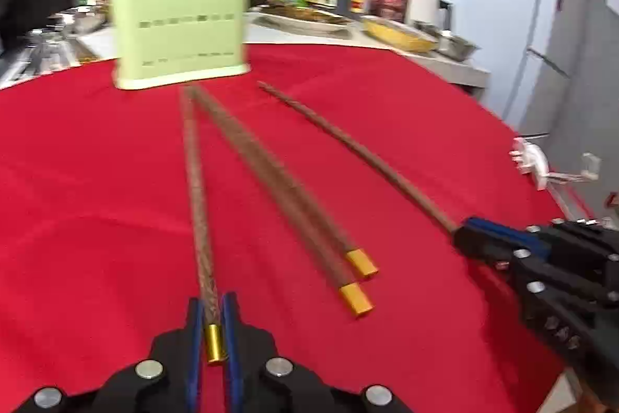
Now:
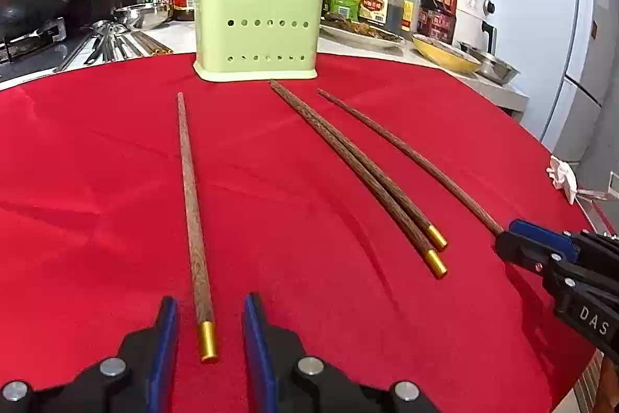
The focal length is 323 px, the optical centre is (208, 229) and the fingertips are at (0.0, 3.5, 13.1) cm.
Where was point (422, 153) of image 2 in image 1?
[367, 145]
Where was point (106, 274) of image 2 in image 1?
out of view
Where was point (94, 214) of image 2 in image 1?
out of view
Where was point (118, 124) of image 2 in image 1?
[28, 151]
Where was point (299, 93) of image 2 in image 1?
[221, 93]
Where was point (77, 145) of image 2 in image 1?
out of view
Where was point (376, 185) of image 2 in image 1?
[286, 204]
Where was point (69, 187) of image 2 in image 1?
out of view
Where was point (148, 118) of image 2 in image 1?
[57, 141]
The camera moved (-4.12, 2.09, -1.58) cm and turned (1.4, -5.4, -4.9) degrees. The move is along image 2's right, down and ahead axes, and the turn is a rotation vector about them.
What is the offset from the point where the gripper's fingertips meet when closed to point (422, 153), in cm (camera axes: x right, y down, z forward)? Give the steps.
Match in image 1: (367, 145)
Lens distortion: too large to triangulate
Depth ≈ 22.6 cm
Right of the camera ≈ 18.4 cm
Down from the camera ≈ -6.5 cm
Offset = (right, down, depth) − fingertips = (18.4, -6.5, 22.6) − (0.0, 3.5, 13.1) = (18.4, -10.0, 9.5) cm
Is that point where the fingertips would close? no
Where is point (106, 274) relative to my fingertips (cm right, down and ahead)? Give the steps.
Match in image 1: out of view, so can't triangulate
Depth ≈ 15.0 cm
Right of the camera ≈ -4.9 cm
Down from the camera ≈ 2.2 cm
Offset = (right, down, depth) − fingertips = (-4.9, 2.2, 15.0) − (0.0, 3.5, 13.1) = (-4.9, -1.3, 1.9) cm
Is that point where the fingertips would close? no
